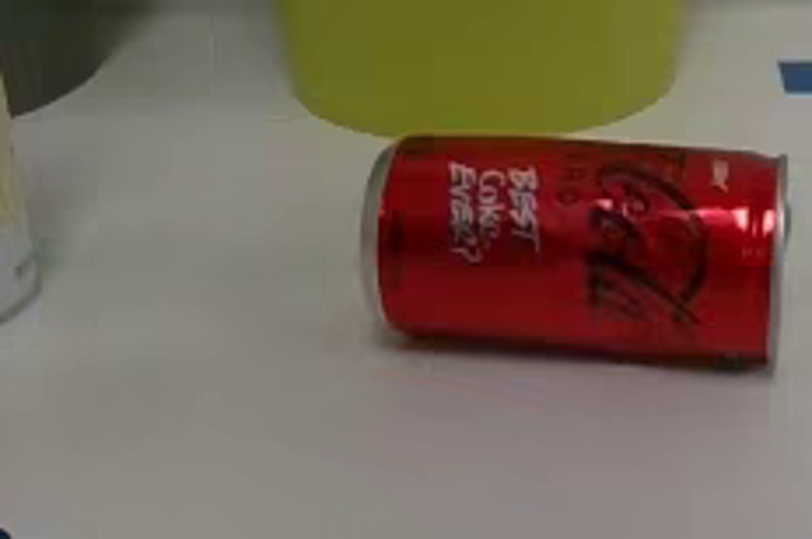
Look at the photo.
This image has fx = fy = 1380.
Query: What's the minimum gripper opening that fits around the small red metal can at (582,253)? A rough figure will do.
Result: about 6 cm
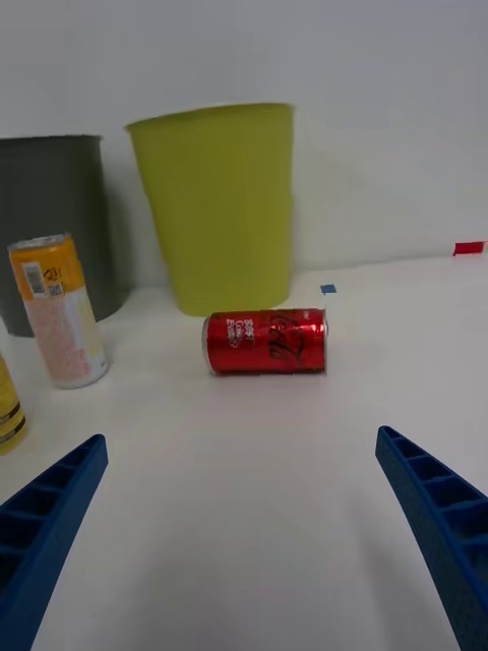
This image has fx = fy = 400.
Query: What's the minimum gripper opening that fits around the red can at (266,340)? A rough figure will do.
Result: about 5 cm
